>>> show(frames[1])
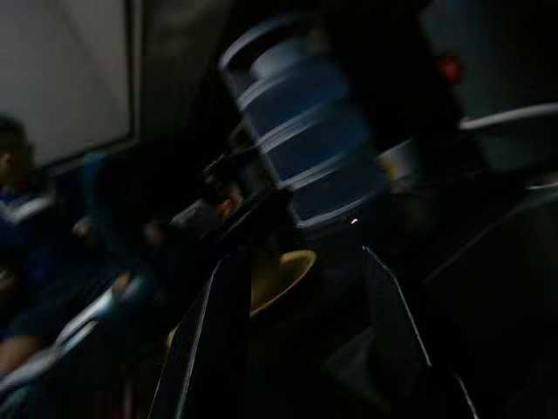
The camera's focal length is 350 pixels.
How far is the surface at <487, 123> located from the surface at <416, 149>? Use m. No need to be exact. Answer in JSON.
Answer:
{"result_m": 0.24}
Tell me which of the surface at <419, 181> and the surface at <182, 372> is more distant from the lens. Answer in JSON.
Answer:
{"result": "surface at <419, 181>"}
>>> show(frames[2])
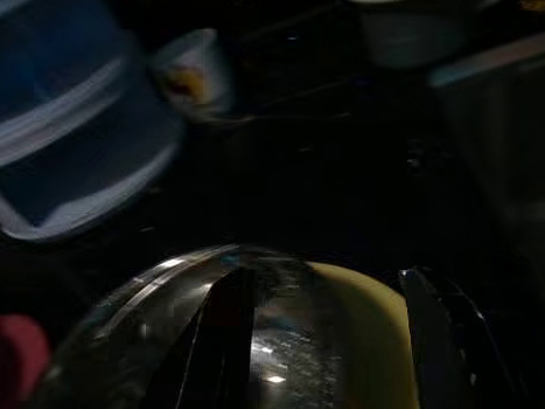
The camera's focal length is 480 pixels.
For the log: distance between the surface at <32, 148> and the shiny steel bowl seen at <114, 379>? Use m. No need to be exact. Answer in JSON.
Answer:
{"result_m": 0.27}
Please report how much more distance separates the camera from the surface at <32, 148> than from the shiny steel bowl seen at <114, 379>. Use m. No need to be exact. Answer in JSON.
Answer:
{"result_m": 0.20}
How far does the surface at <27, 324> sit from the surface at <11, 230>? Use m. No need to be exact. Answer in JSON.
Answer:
{"result_m": 0.16}
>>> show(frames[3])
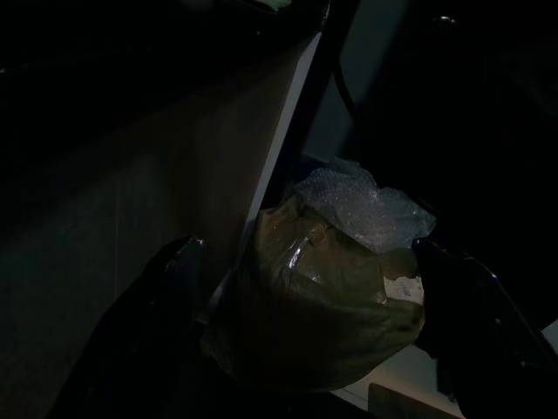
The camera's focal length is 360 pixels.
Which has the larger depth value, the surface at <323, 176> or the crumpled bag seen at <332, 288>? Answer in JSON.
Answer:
{"result": "surface at <323, 176>"}
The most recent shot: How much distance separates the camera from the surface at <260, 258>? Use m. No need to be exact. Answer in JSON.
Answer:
{"result_m": 0.75}
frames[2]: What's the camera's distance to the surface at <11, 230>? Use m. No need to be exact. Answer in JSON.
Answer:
{"result_m": 0.50}
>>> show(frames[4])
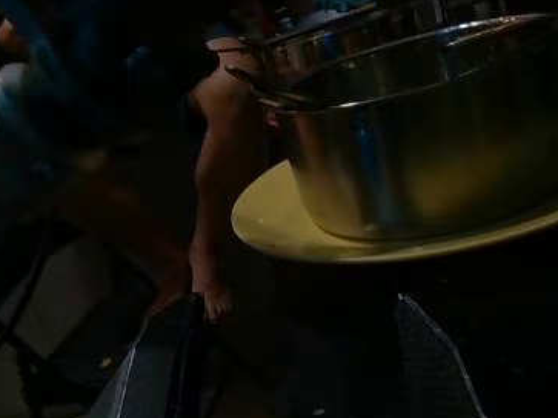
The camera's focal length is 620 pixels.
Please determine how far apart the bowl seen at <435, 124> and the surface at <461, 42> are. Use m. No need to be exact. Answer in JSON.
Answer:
{"result_m": 0.12}
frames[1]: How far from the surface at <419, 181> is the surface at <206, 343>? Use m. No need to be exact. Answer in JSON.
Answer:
{"result_m": 0.66}
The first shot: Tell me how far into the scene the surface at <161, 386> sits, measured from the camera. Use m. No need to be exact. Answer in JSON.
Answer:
{"result_m": 0.06}
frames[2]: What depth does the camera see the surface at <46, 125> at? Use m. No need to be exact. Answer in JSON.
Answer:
{"result_m": 0.42}
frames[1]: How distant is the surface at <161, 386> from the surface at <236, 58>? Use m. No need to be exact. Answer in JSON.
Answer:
{"result_m": 0.73}
